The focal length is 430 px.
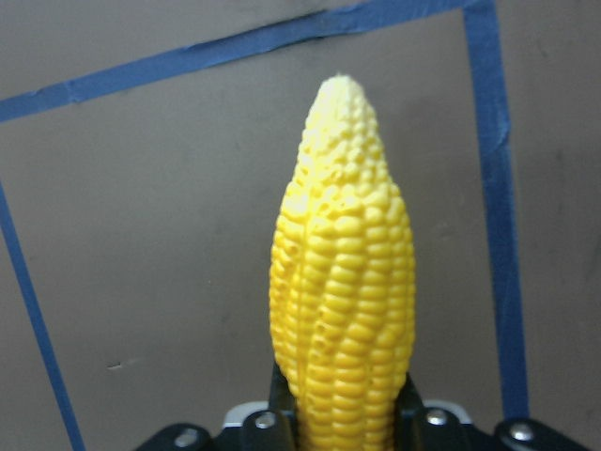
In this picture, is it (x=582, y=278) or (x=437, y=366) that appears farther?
(x=437, y=366)

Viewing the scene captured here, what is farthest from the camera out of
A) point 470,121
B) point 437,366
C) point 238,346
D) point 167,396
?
point 167,396

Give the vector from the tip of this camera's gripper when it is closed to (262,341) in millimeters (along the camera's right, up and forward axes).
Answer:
(-31, 4, 41)

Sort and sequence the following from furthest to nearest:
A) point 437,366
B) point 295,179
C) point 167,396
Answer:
point 167,396 → point 437,366 → point 295,179

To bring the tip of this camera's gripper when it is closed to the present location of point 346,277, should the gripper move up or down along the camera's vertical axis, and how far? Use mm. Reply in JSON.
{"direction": "up", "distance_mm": 45}

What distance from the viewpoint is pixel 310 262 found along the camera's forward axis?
4.50 inches

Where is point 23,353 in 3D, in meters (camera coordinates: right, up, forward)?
(-0.163, -0.075, 0.250)

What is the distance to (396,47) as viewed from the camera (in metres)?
0.15

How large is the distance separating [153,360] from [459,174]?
173mm

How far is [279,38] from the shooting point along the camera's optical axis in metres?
0.17

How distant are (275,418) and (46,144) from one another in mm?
177

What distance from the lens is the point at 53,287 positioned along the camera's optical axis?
0.23m

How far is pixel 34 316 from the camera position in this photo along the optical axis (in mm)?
240

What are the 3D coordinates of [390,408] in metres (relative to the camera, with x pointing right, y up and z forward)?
(0.025, -0.053, 0.126)

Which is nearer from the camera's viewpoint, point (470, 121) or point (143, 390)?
point (470, 121)

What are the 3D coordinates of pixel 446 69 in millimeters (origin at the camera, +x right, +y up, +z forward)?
(50, 55, 152)

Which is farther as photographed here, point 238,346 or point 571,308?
point 238,346

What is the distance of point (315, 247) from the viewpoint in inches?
4.46

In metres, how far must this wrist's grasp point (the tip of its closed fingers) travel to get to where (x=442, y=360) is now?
0.05

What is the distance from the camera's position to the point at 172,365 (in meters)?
0.22

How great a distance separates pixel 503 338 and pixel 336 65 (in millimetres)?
123

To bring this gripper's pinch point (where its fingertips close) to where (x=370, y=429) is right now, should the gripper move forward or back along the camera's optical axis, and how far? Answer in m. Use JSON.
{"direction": "back", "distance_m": 0.035}

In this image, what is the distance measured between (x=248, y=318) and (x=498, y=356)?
0.350 feet

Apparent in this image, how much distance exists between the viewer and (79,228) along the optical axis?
216 mm

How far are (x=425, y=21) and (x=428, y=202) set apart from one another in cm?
6.4

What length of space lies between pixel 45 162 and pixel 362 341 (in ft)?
0.60

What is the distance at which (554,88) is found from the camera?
144 mm
